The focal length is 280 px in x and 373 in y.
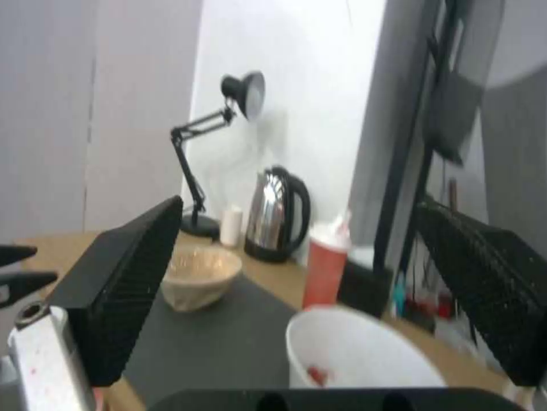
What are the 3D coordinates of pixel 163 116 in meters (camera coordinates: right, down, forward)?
(-0.501, -0.306, 1.279)

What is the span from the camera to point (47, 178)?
1081mm

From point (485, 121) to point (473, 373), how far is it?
1274mm

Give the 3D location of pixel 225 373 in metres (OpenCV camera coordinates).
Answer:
(-0.078, 0.207, 0.458)

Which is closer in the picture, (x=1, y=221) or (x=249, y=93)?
(x=249, y=93)

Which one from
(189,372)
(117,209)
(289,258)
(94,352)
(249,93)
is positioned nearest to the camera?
(94,352)

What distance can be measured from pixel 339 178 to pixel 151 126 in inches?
33.99

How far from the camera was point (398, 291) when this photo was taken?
1.078 metres

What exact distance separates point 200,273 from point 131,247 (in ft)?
2.023

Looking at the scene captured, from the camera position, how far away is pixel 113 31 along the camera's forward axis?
1099mm

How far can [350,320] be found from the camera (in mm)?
509

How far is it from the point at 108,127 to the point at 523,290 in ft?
4.418

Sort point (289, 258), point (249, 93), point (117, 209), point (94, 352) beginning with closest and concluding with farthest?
point (94, 352) → point (249, 93) → point (289, 258) → point (117, 209)

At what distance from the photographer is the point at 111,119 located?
3.801 ft

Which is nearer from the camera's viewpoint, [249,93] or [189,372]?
[189,372]

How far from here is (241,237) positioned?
107.2 centimetres

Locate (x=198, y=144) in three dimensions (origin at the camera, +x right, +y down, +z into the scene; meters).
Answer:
(-0.356, -0.218, 1.328)

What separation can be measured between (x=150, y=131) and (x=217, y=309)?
88.2 cm

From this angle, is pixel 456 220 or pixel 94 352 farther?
pixel 456 220

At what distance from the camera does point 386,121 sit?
0.948 meters

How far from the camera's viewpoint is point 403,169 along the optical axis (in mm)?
902

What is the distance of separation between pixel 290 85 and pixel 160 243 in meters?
0.969

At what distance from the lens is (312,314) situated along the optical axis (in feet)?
1.607
